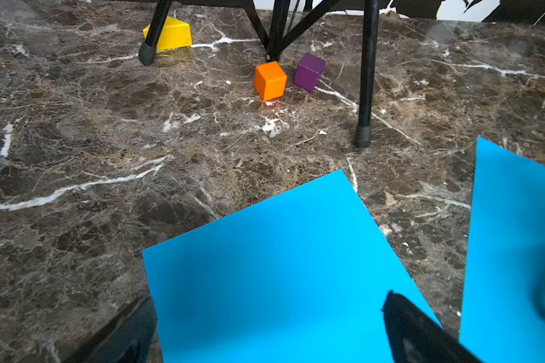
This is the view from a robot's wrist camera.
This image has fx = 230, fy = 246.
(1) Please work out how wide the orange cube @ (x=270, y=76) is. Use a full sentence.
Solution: The span of the orange cube @ (x=270, y=76) from edge to edge is 1.7in.
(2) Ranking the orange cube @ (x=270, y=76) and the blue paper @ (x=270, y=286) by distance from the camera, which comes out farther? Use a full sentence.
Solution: As for the orange cube @ (x=270, y=76) and the blue paper @ (x=270, y=286), the farther away is the orange cube.
